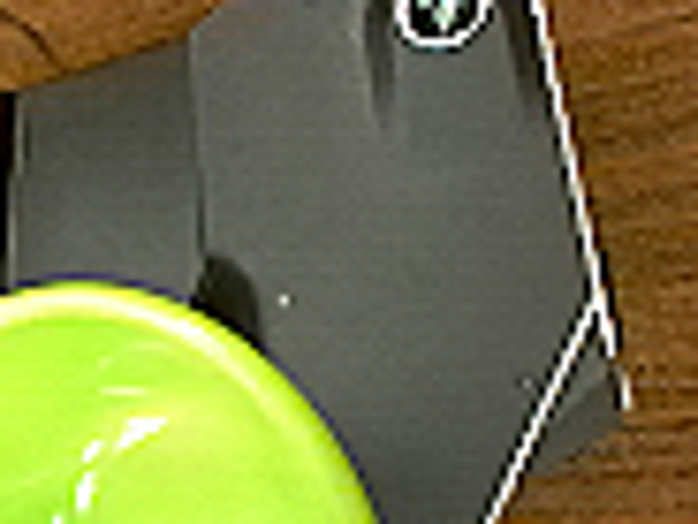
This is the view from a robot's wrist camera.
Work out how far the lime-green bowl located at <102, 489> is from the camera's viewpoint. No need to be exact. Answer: around 153mm
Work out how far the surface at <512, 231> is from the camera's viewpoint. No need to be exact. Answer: around 414mm
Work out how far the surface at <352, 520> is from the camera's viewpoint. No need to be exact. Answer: around 119mm
